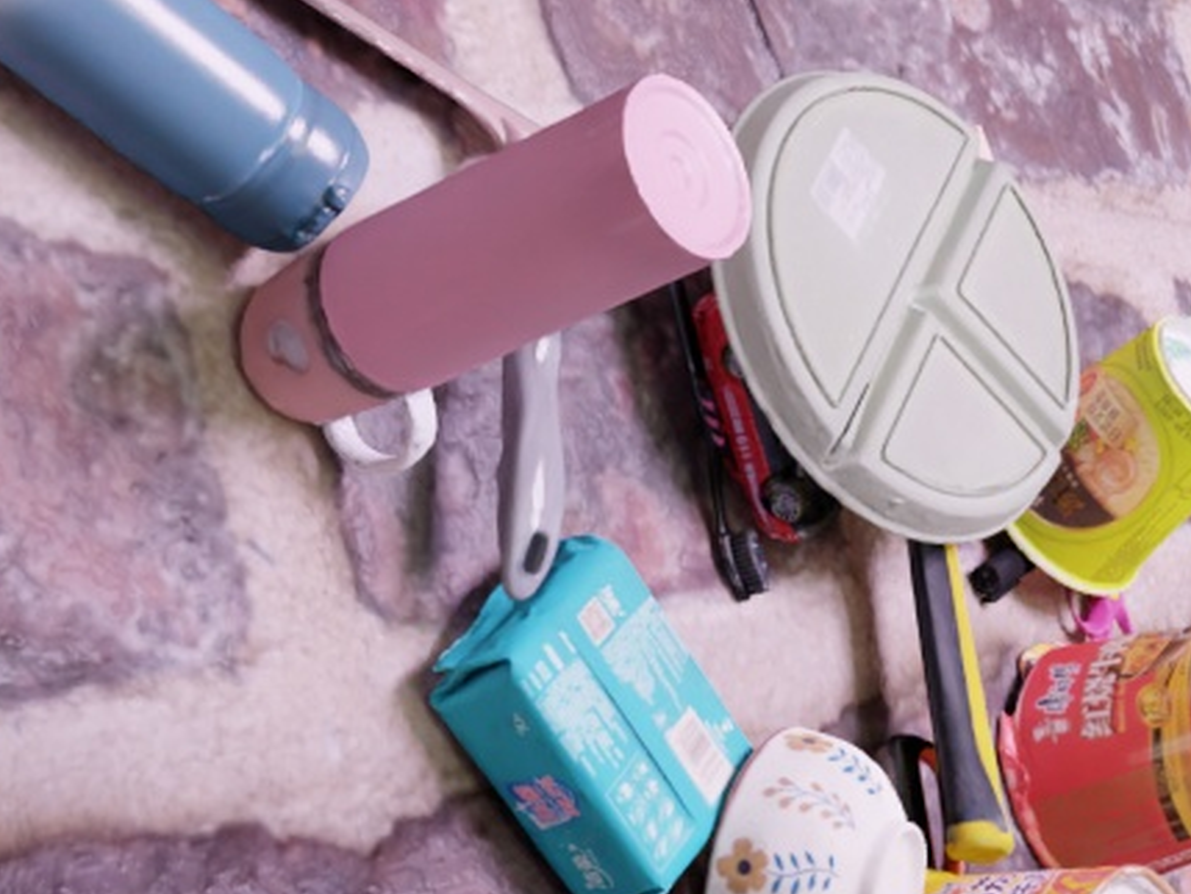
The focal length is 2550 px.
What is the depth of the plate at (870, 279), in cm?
116.4
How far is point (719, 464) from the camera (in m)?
1.103
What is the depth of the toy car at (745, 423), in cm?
114.1
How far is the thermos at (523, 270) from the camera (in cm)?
89.3
